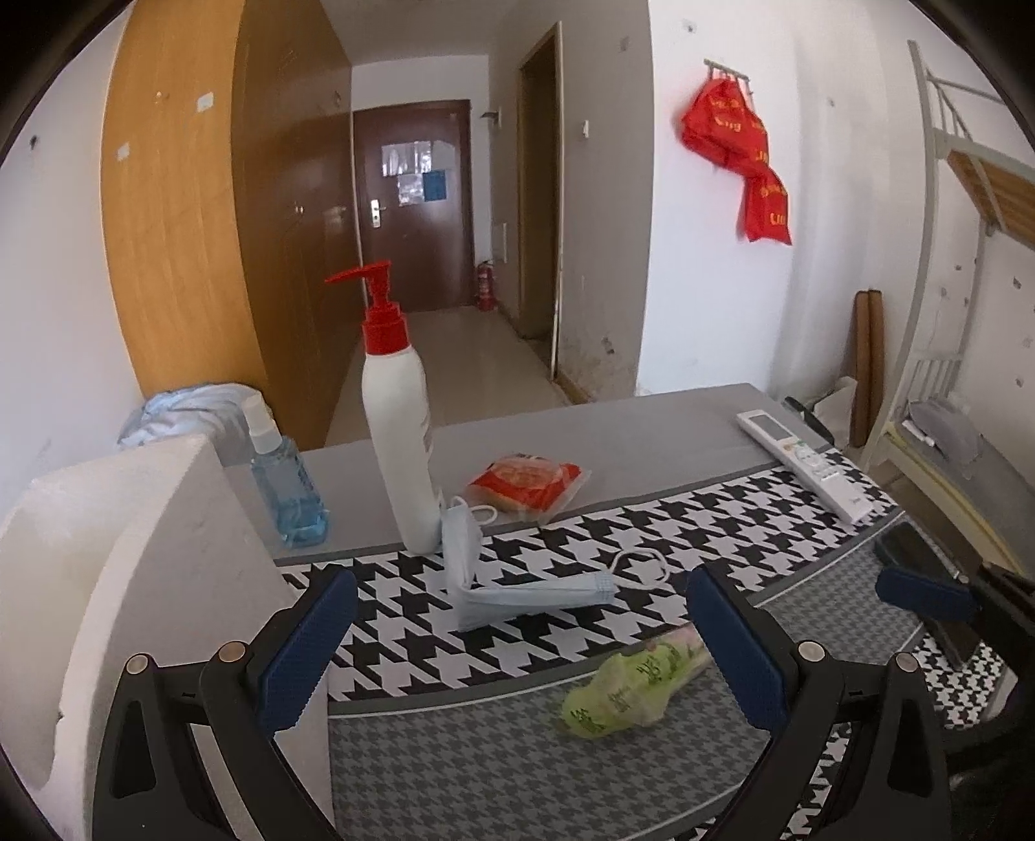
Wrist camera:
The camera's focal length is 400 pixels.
(1) To stretch a string straight from the camera to one object, which needs the longer string, the folded blue face mask or the white remote?
Solution: the white remote
(2) Suppose a leash fixed at the camera lets a toy go as far as the folded blue face mask at most. Could the toy get to the white remote?
Solution: no
(3) A vertical line starts at the photo's centre and slides sideways. To reach a side edge without ever crossing the white remote, which way should it slide, left or right?
Solution: left
(4) Would the NumPy slice img[:, :img.shape[1] // 2] include the small blue spray bottle at [281, 479]?
Solution: yes
(5) In a mirror-image copy of this photo, is the small blue spray bottle at [281, 479] to the left or right of the green tissue packet at [631, 692]?
Solution: right
(6) If you read the image row by row starting at the bottom edge, which of the green tissue packet at [631, 692] or the small blue spray bottle at [281, 479] comes up first?
Solution: the green tissue packet
